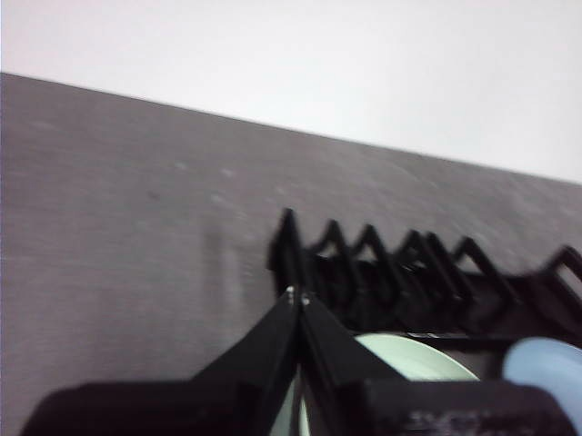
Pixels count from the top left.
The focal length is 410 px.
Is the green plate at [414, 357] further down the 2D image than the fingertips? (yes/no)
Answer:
Yes.
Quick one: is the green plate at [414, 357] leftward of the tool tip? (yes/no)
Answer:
no
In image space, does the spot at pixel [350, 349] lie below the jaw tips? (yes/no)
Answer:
Yes.
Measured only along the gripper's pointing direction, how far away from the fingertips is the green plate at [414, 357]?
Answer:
214 mm more.
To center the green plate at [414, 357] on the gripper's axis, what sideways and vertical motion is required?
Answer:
It's 113 mm to the right and 195 mm down.
